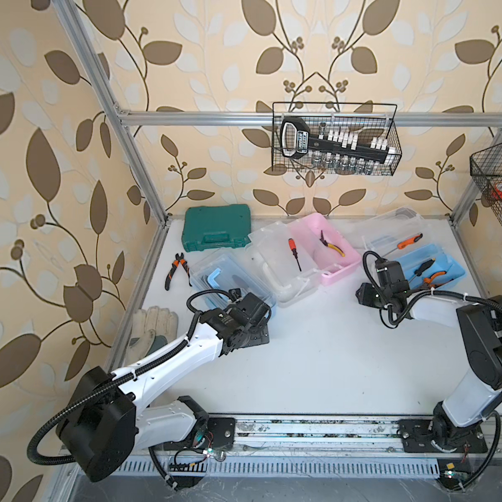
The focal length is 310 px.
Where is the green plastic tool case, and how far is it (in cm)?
(207, 227), 115.8 cm
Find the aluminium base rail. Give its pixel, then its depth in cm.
(307, 447), 74.5 cm
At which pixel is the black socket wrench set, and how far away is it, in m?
(331, 152), 0.882 m
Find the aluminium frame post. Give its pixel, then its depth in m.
(96, 68), 0.824 m
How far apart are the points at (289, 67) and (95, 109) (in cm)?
56.7
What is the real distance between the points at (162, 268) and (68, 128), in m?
0.497
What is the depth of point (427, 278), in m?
1.027
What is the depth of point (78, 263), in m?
0.798
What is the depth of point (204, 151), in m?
1.040
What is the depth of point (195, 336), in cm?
54.3
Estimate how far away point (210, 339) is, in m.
0.548
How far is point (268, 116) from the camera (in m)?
0.917
